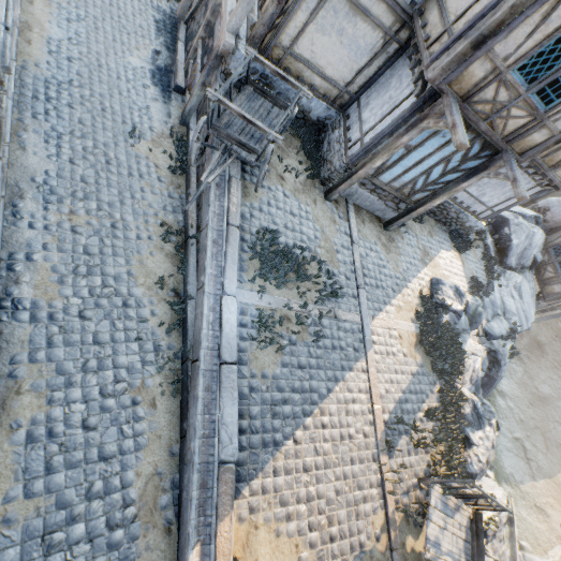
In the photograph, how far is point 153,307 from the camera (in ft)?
24.8

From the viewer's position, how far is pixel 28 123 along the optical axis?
325 inches

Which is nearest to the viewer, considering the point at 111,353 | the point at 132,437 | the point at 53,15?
the point at 132,437

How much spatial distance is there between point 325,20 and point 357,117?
2.54m

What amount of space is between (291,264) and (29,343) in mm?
5264

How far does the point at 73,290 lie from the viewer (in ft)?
22.6

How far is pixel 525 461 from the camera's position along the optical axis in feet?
91.5

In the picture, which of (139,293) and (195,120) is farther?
(195,120)

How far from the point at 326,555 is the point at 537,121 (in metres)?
10.4

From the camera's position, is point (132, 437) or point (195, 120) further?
point (195, 120)

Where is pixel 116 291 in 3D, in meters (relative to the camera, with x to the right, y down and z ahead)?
(-3.39, 0.22, 7.31)

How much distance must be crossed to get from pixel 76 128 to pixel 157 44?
6218 millimetres

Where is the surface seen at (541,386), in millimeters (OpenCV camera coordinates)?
(25582, 10389, 32544)

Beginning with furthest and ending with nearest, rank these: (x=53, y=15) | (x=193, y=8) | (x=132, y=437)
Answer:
(x=193, y=8) → (x=53, y=15) → (x=132, y=437)

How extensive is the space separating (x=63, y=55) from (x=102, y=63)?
40.0 inches

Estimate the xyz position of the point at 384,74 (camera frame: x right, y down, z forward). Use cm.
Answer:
(288, -569, 927)

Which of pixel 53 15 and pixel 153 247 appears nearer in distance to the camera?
pixel 153 247

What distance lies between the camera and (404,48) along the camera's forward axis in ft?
28.4

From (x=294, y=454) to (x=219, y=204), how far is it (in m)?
5.52

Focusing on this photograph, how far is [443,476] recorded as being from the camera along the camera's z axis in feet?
29.2

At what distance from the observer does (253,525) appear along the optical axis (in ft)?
19.5

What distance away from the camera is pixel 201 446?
5868 mm

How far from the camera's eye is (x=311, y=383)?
762 cm
